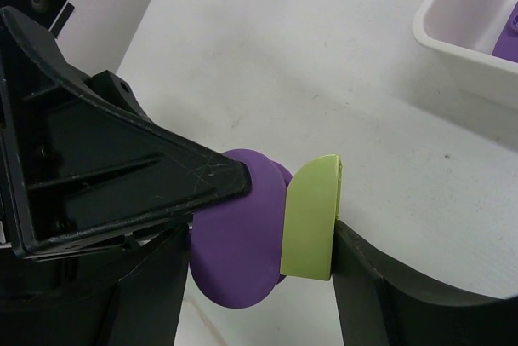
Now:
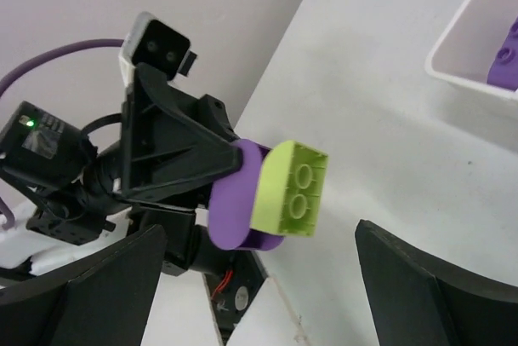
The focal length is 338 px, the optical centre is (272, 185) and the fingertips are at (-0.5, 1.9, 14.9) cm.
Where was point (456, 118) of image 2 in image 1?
[421, 98]
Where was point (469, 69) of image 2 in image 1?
[456, 39]
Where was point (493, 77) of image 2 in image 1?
[504, 50]
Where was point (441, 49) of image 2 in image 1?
[432, 7]
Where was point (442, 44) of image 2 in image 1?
[435, 1]
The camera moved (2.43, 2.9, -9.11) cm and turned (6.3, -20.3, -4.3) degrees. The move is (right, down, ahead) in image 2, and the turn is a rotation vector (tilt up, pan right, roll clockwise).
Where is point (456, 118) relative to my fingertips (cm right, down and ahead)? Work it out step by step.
Same point in image 1: (421, 98)
Lens distortion: small
With the camera's turn undone = (421, 98) rotated by (-6.3, 20.3, 4.3) degrees = (600, 138)
Shift in x = 600 − 456 = 144 px
Pixels from centre = 600 − 272 = 328 px
Depth = (focal length × move right − pixels from centre × move ahead) ÷ shift = (338 × 2.43 − 328 × (-9.11)) ÷ 144 = (821.34 − (-2988.08)) ÷ 144 = 3809.42 ÷ 144 = 26.5 cm
Right of the camera ≈ 14.6 cm
Down from the camera ≈ -5.4 cm
Offset = (right, down, depth) − fingertips = (14.6, -5.4, 26.5) − (-0.5, 1.9, 14.9) = (15.1, -7.3, 11.6) cm
Would the fingertips close on that exact spot? no
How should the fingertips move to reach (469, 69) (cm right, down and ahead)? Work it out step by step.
Same point in image 1: (456, 39)
Lens distortion: small
With the camera's turn undone = (456, 39) rotated by (-6.3, 20.3, 4.3) degrees = (657, 65)
Shift in x = 657 − 469 = 188 px
Pixels from centre = 657 − 272 = 385 px
Depth = (focal length × move right − pixels from centre × move ahead) ÷ shift = (338 × 2.43 − 385 × (-9.11)) ÷ 188 = (821.34 − (-3507.35)) ÷ 188 = 4328.69 ÷ 188 = 23.0 cm
Right of the camera ≈ 13.6 cm
Down from the camera ≈ -8.0 cm
Offset = (right, down, depth) − fingertips = (13.6, -8.0, 23.0) − (-0.5, 1.9, 14.9) = (14.1, -9.9, 8.1) cm
Would the fingertips close on that exact spot? no
